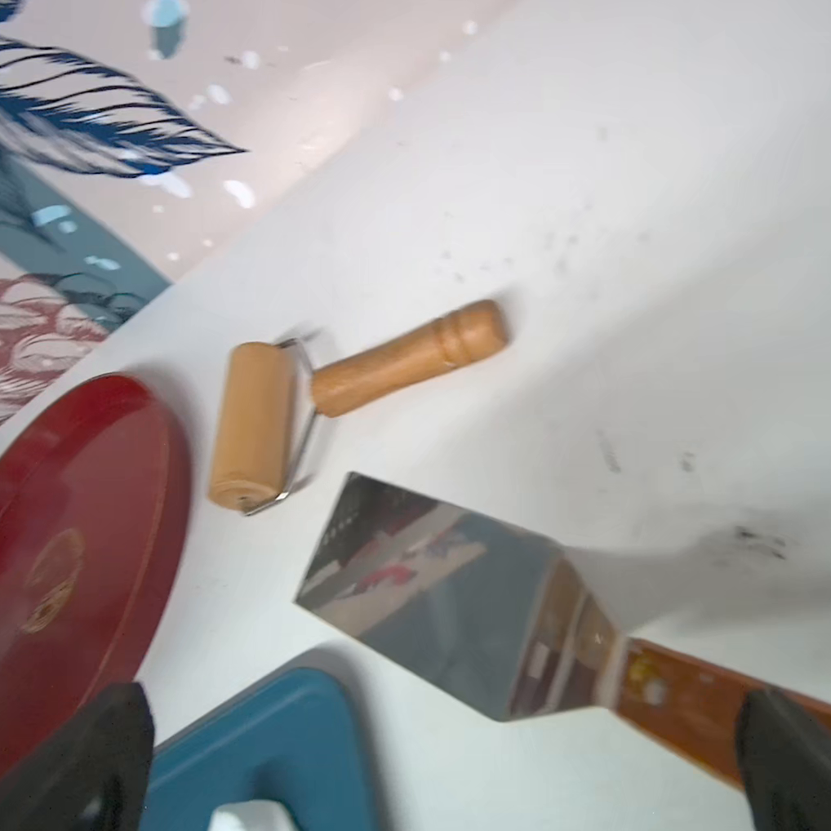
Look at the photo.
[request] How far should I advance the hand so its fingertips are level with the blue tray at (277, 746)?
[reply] Estimated 10.0 centimeters.
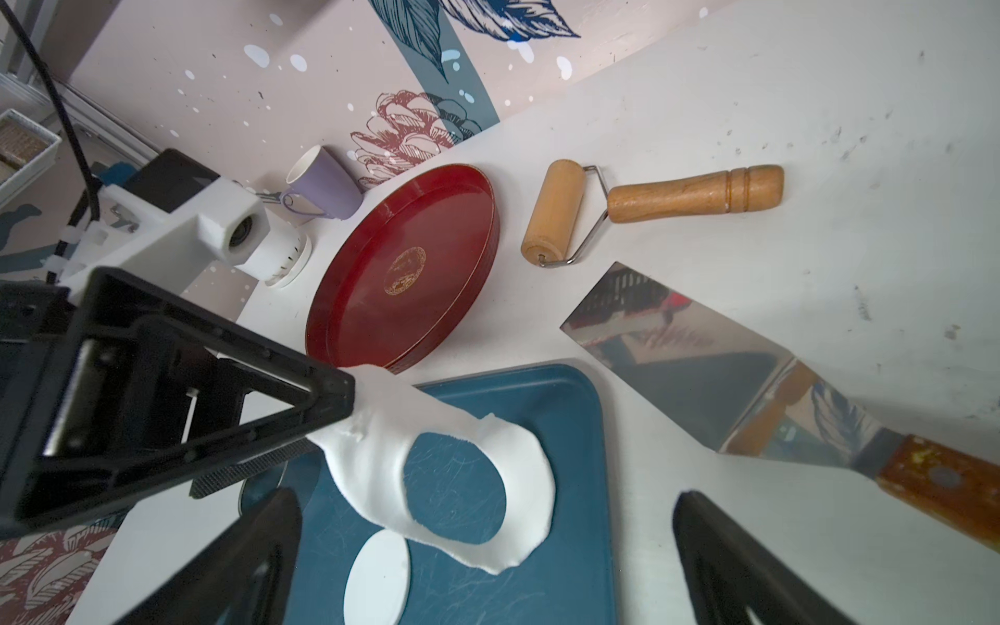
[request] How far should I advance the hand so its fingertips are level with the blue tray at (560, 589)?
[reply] Estimated 4.9 centimeters.
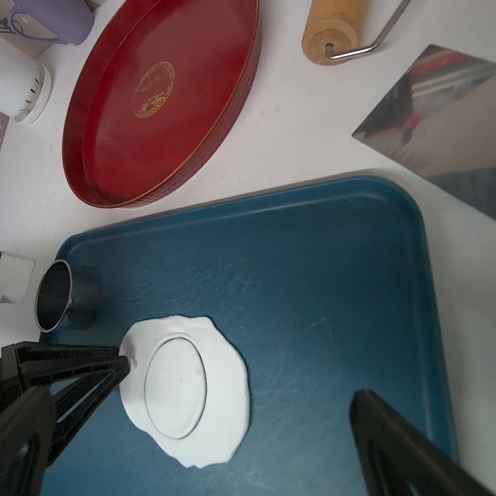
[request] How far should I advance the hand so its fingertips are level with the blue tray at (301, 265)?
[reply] Estimated 10.6 centimeters.
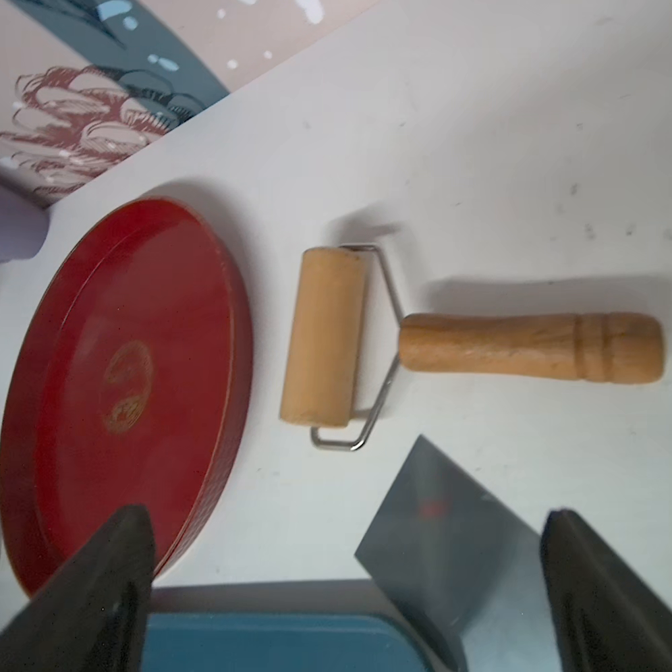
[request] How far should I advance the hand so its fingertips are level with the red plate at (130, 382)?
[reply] Estimated 24.0 centimeters.
